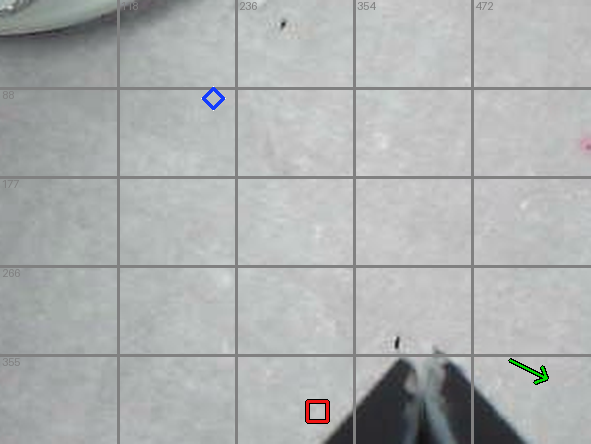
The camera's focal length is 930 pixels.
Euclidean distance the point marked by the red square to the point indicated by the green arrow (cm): 10
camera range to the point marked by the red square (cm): 40
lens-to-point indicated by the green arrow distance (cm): 40
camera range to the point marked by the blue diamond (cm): 44
